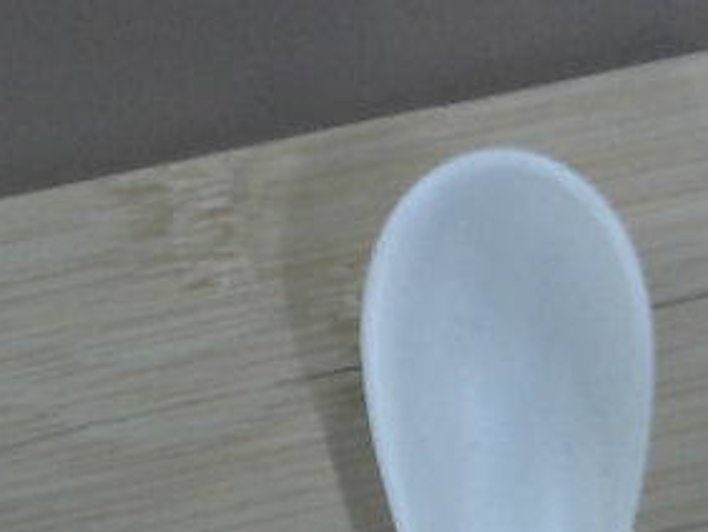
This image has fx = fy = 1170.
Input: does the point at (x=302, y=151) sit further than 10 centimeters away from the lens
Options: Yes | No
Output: Yes
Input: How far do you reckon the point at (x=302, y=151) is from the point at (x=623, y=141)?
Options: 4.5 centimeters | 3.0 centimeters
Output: 4.5 centimeters
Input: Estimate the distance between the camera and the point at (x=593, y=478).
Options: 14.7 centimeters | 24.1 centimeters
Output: 14.7 centimeters
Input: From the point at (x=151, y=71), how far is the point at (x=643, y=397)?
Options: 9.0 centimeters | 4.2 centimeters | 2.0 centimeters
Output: 9.0 centimeters
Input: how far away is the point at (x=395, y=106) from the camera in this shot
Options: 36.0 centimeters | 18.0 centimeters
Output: 18.0 centimeters
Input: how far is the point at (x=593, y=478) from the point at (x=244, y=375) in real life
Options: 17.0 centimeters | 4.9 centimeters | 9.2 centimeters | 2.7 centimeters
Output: 4.9 centimeters
